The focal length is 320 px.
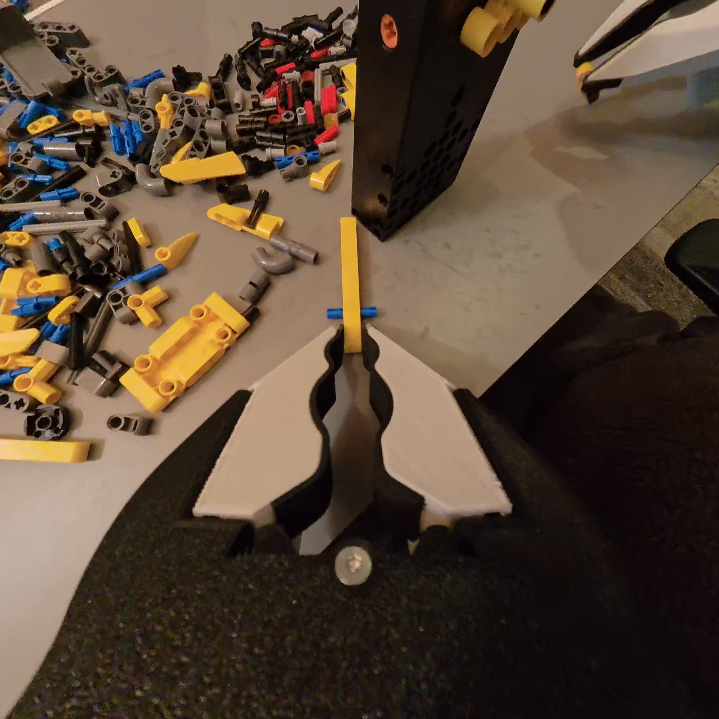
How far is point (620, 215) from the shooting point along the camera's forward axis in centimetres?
17.8

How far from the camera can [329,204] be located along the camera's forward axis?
0.17 meters

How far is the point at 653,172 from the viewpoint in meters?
0.19

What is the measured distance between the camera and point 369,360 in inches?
4.98

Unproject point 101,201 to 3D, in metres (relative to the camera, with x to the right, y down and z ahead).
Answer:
(-0.130, -0.080, 0.161)

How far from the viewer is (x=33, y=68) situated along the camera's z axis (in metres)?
0.17

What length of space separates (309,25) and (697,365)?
0.968 ft

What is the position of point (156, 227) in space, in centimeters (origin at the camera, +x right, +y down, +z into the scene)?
(-10.5, -6.8, 16.5)

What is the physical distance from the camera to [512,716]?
0.126ft

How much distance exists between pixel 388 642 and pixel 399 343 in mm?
122

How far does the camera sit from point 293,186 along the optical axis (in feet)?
0.57

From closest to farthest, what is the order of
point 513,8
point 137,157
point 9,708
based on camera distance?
point 513,8 → point 9,708 → point 137,157

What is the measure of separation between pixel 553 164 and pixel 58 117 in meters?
0.28

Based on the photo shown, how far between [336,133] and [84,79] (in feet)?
0.48

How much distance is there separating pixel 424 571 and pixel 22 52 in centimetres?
30.1

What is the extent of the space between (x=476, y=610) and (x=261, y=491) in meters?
0.04

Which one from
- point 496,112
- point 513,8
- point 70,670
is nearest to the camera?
point 70,670

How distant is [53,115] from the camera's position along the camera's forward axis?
6.79 inches

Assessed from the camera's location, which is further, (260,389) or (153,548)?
(260,389)

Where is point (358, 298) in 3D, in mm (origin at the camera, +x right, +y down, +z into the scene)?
(-1, -29, 153)

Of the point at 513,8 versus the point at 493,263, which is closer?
the point at 513,8

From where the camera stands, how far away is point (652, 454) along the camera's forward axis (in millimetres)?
149

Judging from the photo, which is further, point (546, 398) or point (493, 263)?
point (546, 398)
